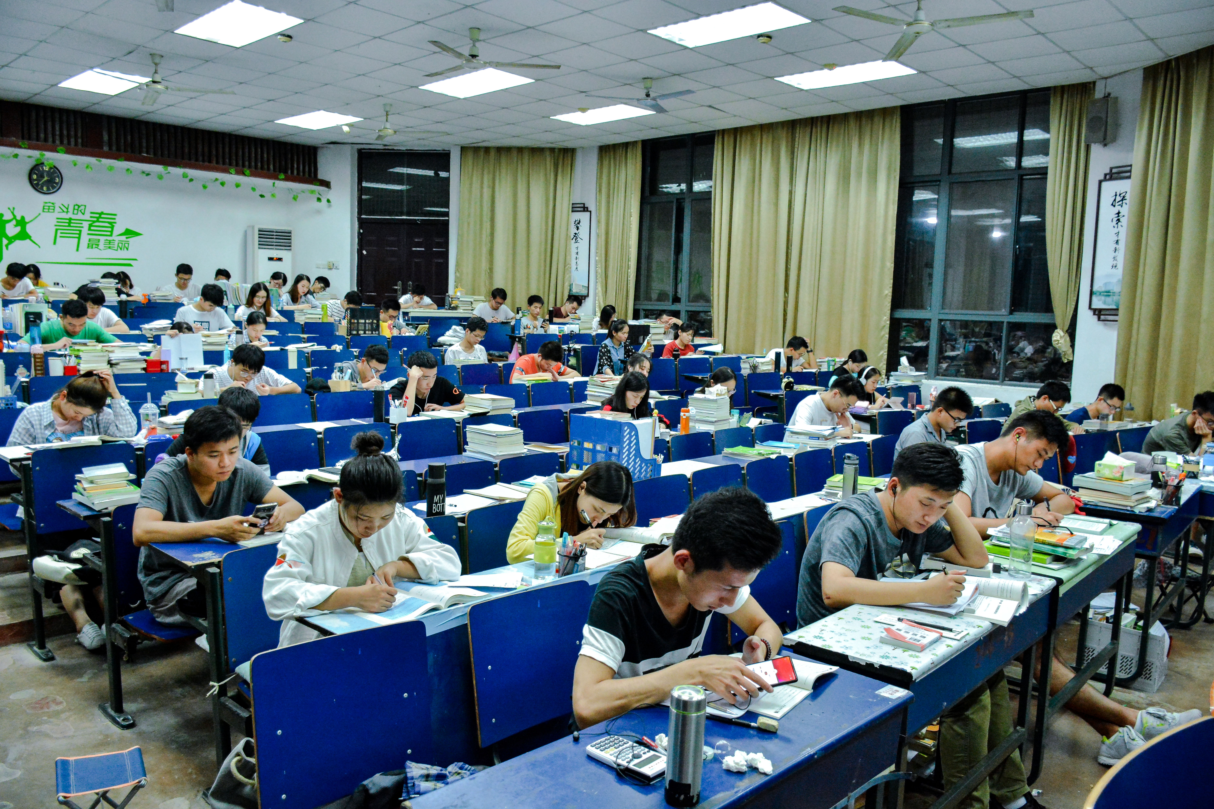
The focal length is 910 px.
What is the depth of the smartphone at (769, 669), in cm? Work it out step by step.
Edge pixels: (750, 669), (791, 658)
Actual size parallel to the image plane ≈ 10.0 cm
Apparent size = sqrt((791 - 750)^2 + (669 - 658)^2) = 42 px
Distance from the camera = focal length * actual size / apparent size = 910 * 10.0 / 42 = 216.7 cm
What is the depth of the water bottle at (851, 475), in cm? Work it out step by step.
Edge pixels: (850, 453), (849, 497)
Actual size parallel to the image plane ≈ 21.2 cm
Apparent size = sqrt((850 - 849)^2 + (497 - 453)^2) = 44 px
Distance from the camera = focal length * actual size / apparent size = 910 * 21.2 / 44 = 438.5 cm
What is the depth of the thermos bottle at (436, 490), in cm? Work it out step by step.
Edge pixels: (435, 463), (435, 516)
Actual size parallel to the image plane ≈ 22.0 cm
Apparent size = 516 - 463 = 53 px
Distance from the camera = focal length * actual size / apparent size = 910 * 22.0 / 53 = 377.7 cm
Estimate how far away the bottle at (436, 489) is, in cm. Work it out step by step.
Edge pixels: (435, 463), (435, 516)
Actual size parallel to the image plane ≈ 22.0 cm
Apparent size = 516 - 463 = 53 px
Distance from the camera = focal length * actual size / apparent size = 910 * 22.0 / 53 = 377.7 cm
